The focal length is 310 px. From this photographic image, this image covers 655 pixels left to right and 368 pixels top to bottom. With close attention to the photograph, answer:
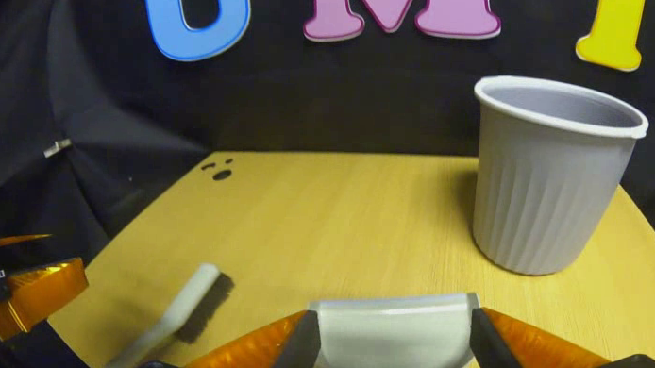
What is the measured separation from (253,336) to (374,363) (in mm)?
74

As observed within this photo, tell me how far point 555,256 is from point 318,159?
0.560m

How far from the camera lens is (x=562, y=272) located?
0.317m

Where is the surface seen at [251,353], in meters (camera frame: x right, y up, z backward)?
(-0.037, -0.082, -0.110)

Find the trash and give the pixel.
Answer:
(223,175)

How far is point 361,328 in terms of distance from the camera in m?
0.155

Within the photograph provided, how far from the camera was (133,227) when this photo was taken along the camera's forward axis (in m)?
0.589

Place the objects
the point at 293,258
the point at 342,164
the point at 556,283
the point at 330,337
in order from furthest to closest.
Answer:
the point at 342,164 → the point at 293,258 → the point at 556,283 → the point at 330,337

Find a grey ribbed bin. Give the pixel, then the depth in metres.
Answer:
(546, 181), 0.240 metres

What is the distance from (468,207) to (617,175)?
301 millimetres

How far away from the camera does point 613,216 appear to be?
1.219 ft

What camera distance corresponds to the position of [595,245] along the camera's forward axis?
13.14 inches

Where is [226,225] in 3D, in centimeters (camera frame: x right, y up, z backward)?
(-19.9, -8.7, -55.7)

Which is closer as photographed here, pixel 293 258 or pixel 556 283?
pixel 556 283

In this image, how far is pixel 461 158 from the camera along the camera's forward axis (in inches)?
24.60

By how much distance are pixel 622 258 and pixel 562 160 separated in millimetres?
303

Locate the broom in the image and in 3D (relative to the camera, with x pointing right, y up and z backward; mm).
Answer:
(167, 323), at (-206, -185, -294)

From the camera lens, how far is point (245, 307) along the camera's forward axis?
384 millimetres

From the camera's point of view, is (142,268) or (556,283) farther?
(142,268)

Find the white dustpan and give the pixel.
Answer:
[394,347]

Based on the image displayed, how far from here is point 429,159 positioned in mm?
649
